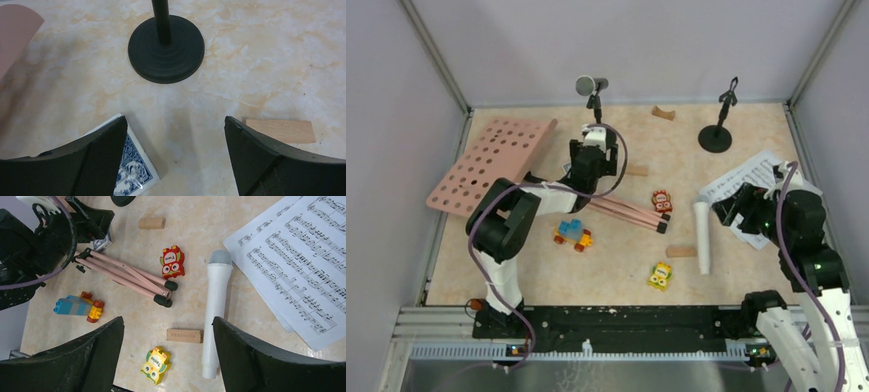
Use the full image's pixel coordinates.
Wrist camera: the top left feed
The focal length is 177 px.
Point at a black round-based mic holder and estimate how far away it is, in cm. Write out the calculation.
Location: (166, 49)
Edge pixels: (136, 27), (200, 65)
Apparent span = √((200 - 136)² + (65 - 27)²) = 74 px
Real span ≈ 10.8 cm
Depth = focal length × real span / apparent span = 177 × 10.8 / 74 = 25.8 cm
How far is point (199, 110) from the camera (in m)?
0.226
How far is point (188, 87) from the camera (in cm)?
23.8
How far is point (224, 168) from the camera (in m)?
0.201
